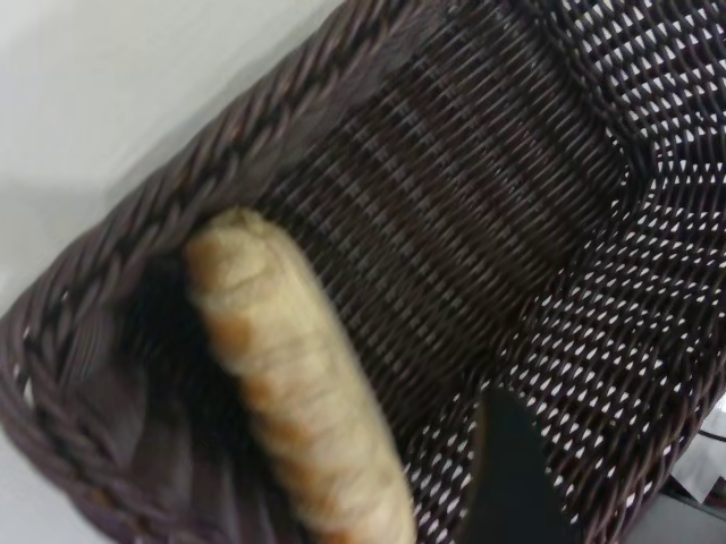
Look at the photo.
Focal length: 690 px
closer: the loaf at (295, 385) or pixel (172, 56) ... The loaf at (295, 385).
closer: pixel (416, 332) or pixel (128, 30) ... Pixel (128, 30).
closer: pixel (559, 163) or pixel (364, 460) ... Pixel (364, 460).
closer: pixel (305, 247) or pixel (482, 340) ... Pixel (305, 247).
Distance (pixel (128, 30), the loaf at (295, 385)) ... 16.1 centimetres.
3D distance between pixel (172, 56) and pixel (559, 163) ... 21.1 centimetres.
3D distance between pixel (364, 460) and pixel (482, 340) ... 13.9 centimetres.
